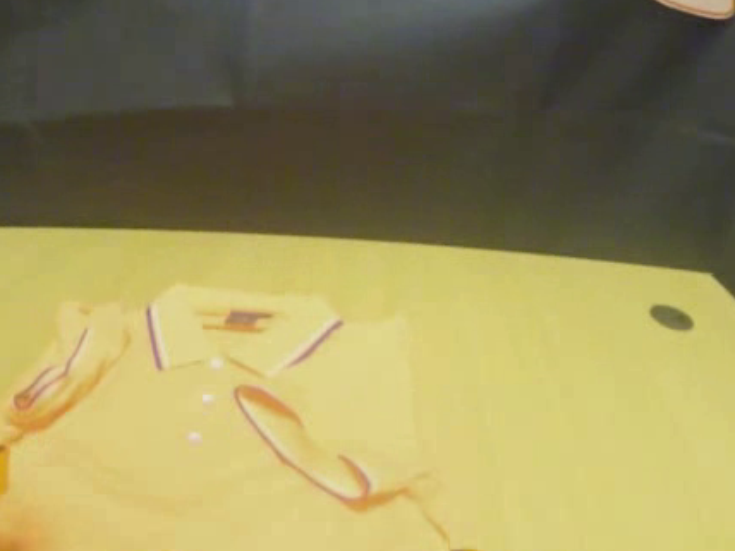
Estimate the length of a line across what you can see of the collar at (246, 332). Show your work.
Physical span ~ 15.7 cm
Endpoints: (149, 326), (327, 337)
Span in pixels = sqrt((327 - 149)**2 + (337 - 326)**2) = 178 px
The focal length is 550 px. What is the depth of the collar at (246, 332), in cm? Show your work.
Depth = focal length * physical span / span in pixels = 550 * 15.7 / 178 = 48.5 cm
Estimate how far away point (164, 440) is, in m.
0.354
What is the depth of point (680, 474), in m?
0.325
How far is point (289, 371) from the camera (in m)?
0.418
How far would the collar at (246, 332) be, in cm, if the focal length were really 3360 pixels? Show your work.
Depth = focal length * physical span / span in pixels = 3360 * 15.7 / 178 = 296.4 cm
